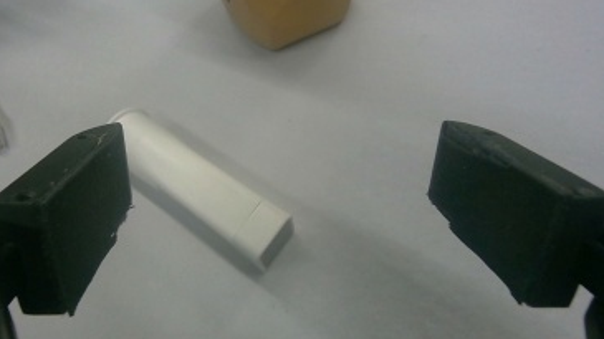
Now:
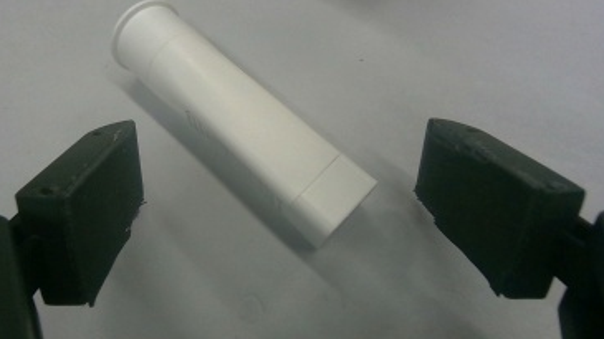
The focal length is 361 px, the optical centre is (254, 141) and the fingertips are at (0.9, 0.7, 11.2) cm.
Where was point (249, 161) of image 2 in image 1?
[201, 216]
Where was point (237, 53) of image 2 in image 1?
[197, 132]
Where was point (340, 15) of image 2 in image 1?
[271, 88]
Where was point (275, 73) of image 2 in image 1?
[226, 143]
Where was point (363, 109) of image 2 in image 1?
[293, 160]
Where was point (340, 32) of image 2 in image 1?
[272, 101]
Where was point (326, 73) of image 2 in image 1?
[264, 136]
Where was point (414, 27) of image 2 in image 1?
[329, 86]
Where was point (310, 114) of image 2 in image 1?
[253, 171]
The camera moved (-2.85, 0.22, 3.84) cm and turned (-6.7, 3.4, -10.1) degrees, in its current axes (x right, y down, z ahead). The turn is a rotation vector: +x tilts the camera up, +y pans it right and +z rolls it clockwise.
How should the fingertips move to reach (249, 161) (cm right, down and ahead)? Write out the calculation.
Same point in image 1: (201, 216)
Lens distortion: small
Corrected for the turn = (201, 216) rotated by (6.7, -3.4, 10.1) degrees = (171, 161)
Parallax in x = 171 − 249 = -78 px
Pixels from centre = 171 − 254 = -83 px
Depth = (focal length × move right − pixels from centre × move ahead) ÷ parallax = (361 × (-2.85) − (-83) × 3.84) ÷ (-78) = (-1028.85 − (-318.72)) ÷ (-78) = -710.13 ÷ (-78) = 9.1 cm
Right of the camera = (x − centre x) × depth ÷ focal length = (249 − 254) × 9.1 ÷ 361 = -0.1 cm
Down from the camera = (y − centre y) × depth ÷ focal length = (161 − 141) × 9.1 ÷ 361 = 0.5 cm
From the fingertips = (right, down, depth) − fingertips = (-0.1, 0.5, 9.1) − (0.9, 0.7, 11.2) = (-1.0, -0.2, -2.1) cm
Between the fingers? yes
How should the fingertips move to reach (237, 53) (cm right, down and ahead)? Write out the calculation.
Same point in image 1: (197, 132)
Lens distortion: small
Corrected for the turn = (197, 132) rotated by (6.7, -3.4, 10.1) degrees = (180, 77)
Parallax in x = 180 − 237 = -57 px
Pixels from centre = 180 − 254 = -74 px
Depth = (focal length × move right − pixels from centre × move ahead) ÷ parallax = (361 × (-2.85) − (-74) × 3.84) ÷ (-57) = (-1028.85 − (-284.16)) ÷ (-57) = -744.69 ÷ (-57) = 13.1 cm
Right of the camera = (x − centre x) × depth ÷ focal length = (237 − 254) × 13.1 ÷ 361 = -0.6 cm
Down from the camera = (y − centre y) × depth ÷ focal length = (53 − 141) × 13.1 ÷ 361 = -3.2 cm
From the fingertips = (right, down, depth) − fingertips = (-0.6, -3.2, 13.1) − (0.9, 0.7, 11.2) = (-1.5, -3.9, 1.9) cm
Between the fingers? no
